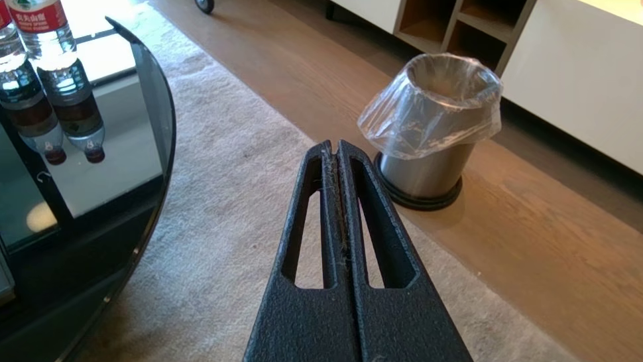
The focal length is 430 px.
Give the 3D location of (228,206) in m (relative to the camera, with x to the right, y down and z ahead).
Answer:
(-0.222, 0.061, 1.015)

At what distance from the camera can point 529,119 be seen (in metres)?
1.34

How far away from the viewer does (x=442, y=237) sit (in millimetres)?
1021

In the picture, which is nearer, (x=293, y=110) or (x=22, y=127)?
(x=22, y=127)

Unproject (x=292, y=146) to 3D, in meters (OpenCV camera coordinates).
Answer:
(-0.082, -0.093, 1.179)

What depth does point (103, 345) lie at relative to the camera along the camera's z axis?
0.77m

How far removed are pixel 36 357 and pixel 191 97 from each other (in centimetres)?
106.3

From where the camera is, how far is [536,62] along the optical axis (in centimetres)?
112.4

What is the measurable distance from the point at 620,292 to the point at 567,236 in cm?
15.3

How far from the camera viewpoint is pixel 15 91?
20.83 inches

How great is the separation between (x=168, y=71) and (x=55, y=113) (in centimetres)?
88.8

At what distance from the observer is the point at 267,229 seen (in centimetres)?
98.2

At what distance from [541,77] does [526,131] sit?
0.21 m

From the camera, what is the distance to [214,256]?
0.92m

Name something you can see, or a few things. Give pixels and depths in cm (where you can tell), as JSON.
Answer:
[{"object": "trash bin", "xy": [427, 126], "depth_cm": 87.6}, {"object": "dark glass tabletop", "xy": [91, 165]}]

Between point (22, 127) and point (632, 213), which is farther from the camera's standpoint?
point (632, 213)

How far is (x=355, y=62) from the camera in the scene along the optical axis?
59.76 inches

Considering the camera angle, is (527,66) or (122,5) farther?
(122,5)
